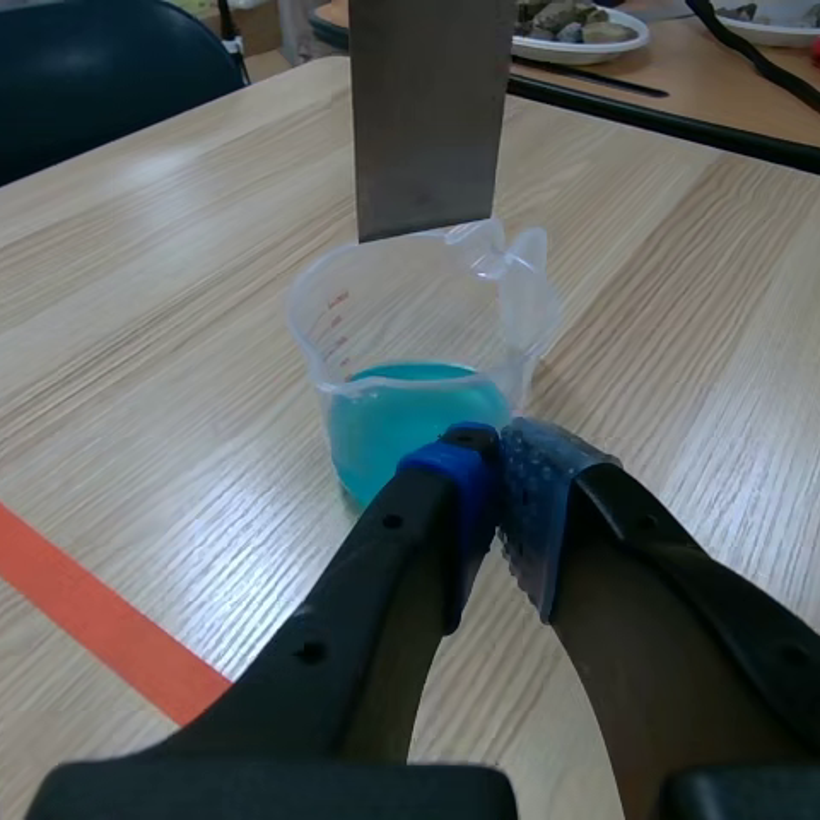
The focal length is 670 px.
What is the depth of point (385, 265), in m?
0.27
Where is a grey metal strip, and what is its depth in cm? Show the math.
Position in the image: (426, 101)
Edge pixels: (354, 121), (501, 121)
Size in the image = 501 - 354 = 147 px
Actual size: about 4.2 cm
Distance = focal length * actual size / size in the image = 670 * 4.2 / 147 = 19.1 cm
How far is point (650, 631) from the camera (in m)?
0.08
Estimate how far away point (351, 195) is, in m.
0.47
